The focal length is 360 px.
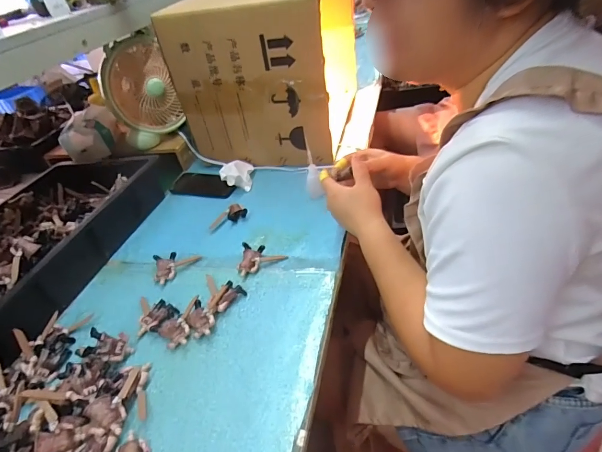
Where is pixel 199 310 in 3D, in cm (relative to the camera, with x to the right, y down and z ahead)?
(-14.5, 12.0, 51.5)

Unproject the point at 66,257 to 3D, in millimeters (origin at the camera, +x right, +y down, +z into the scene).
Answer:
(-376, 50, 574)

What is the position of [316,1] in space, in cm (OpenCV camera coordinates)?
(2.4, -35.8, 57.9)

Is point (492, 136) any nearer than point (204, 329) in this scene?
Yes

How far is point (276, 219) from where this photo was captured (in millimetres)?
679

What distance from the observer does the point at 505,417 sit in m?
0.483

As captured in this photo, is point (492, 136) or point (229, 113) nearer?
point (492, 136)

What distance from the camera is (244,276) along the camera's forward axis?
570 millimetres

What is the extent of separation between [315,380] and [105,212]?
47.4cm

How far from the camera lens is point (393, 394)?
1.830 ft

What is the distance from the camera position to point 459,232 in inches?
13.47

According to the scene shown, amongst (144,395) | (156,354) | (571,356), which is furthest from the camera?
(156,354)

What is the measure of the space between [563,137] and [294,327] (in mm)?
360

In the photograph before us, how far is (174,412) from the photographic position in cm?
42.2

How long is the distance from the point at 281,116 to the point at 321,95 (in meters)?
0.095

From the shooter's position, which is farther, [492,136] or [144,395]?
[144,395]

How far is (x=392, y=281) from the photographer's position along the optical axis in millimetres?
462

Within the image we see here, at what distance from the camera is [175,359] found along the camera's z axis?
0.479 metres

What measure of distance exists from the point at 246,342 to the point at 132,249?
0.335m

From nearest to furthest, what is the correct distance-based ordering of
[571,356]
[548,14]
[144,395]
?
[548,14]
[571,356]
[144,395]

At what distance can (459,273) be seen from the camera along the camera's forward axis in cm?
35.5

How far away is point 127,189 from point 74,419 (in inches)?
16.01

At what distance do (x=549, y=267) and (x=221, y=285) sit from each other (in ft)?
1.359
